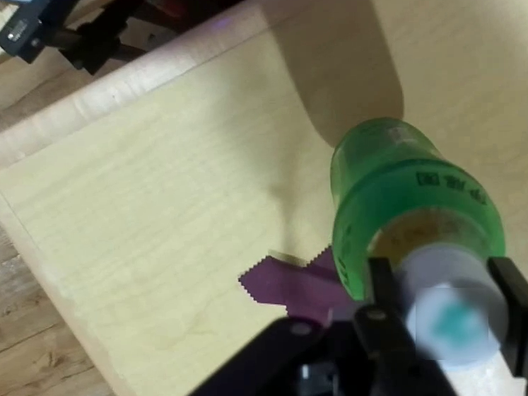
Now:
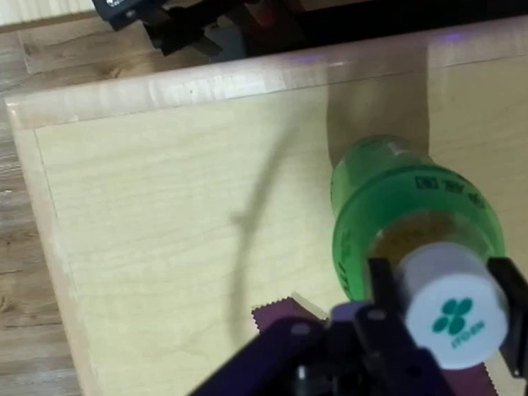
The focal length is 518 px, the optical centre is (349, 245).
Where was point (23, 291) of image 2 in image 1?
[65, 341]
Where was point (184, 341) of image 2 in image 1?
[189, 325]
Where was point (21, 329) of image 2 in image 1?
[76, 376]
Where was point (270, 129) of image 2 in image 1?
[196, 107]
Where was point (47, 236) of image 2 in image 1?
[37, 269]
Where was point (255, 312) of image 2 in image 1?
[241, 279]
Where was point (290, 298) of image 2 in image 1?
[268, 256]
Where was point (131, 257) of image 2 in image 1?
[116, 264]
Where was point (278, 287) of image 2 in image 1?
[255, 249]
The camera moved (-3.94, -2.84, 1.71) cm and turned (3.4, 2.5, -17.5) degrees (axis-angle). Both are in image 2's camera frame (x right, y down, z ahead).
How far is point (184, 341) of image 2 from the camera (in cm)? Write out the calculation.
Match in image 1: (189, 325)
Lens distortion: small
Corrected for the turn = (189, 325) rotated by (-3.4, -2.5, 17.5) degrees = (141, 301)
Shift in x = 141 - 184 = -43 px
Pixels from centre = 141 - 349 = -208 px
Depth = (focal length * move right - pixels from centre * move ahead) / shift = (518 * (-3.94) - (-208) * 1.71) / (-43) = (-2040.92 - (-355.68)) / (-43) = -1685.24 / (-43) = 39.2 cm
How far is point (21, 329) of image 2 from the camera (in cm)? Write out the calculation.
Match in image 1: (76, 376)
Lens distortion: small
Corrected for the turn = (76, 376) rotated by (-3.4, -2.5, 17.5) degrees = (10, 317)
Shift in y = 317 - 329 = -12 px
Pixels from centre = 317 - 245 = 72 px
Depth = (focal length * move down - pixels from centre * move ahead) / shift = (518 * (-2.84) - 72 * 1.71) / (-12) = (-1471.12 - 123.12) / (-12) = -1594.24 / (-12) = 132.9 cm
